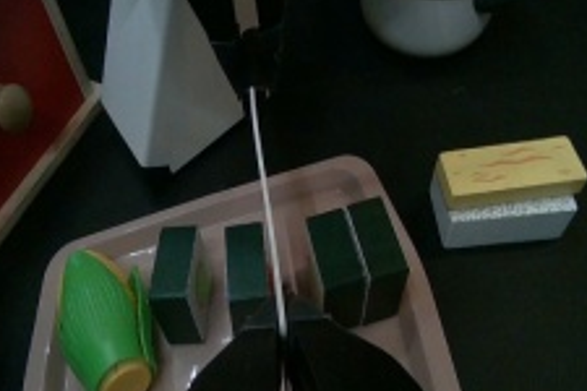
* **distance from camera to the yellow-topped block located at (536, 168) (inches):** 9
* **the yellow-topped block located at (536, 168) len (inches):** 3
